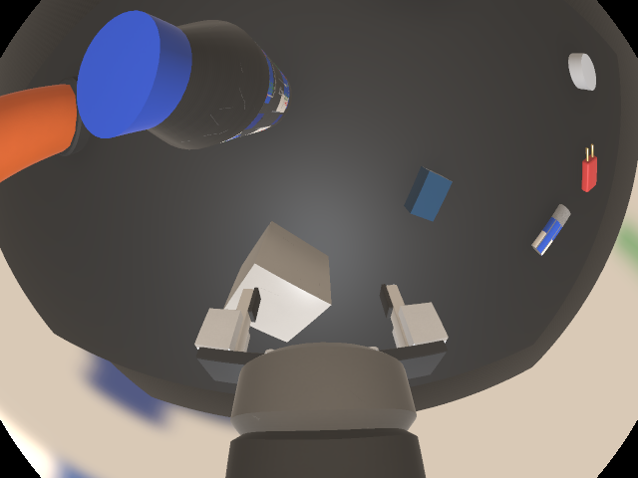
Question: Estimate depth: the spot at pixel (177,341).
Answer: The spot at pixel (177,341) sits about 29.4 centimeters away.

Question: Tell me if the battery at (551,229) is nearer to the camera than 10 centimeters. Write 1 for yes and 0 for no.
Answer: 0

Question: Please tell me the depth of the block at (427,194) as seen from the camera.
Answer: Looks like 16.0 centimeters.

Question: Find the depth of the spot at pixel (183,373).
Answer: Maybe 36.4 centimeters.

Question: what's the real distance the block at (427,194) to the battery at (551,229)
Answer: roughly 20.3 centimeters

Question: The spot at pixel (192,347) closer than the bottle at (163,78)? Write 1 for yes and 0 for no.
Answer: 0

